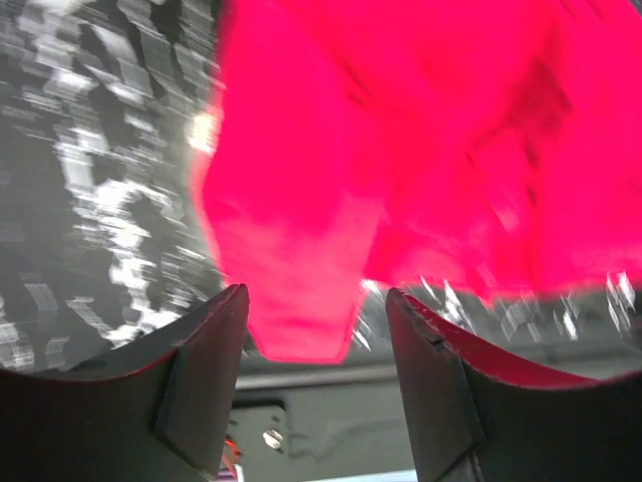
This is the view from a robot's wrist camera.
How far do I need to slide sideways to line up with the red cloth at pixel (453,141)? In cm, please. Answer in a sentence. The horizontal offset in the image from the tool tip to the red cloth at pixel (453,141) is 9.4 cm to the right.
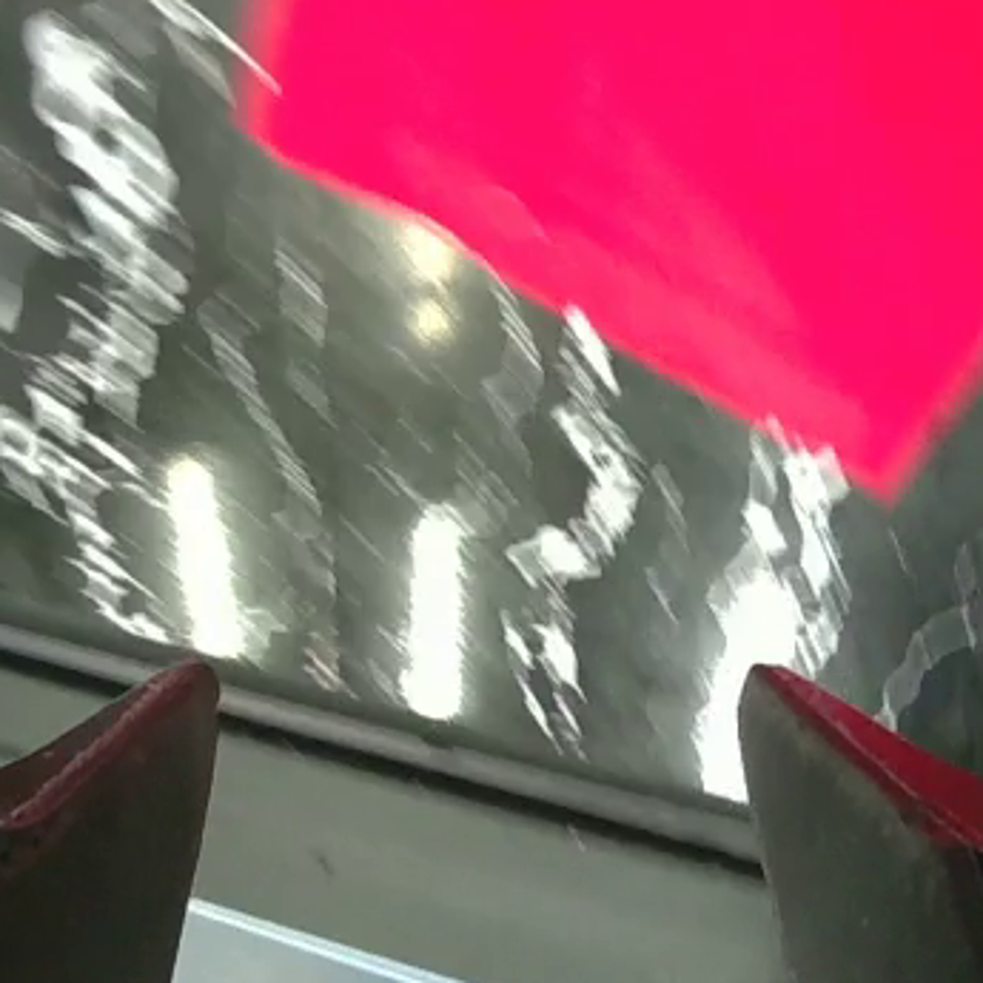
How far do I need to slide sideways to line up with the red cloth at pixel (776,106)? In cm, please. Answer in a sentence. The horizontal offset in the image from the tool tip to the red cloth is 6.1 cm to the right.
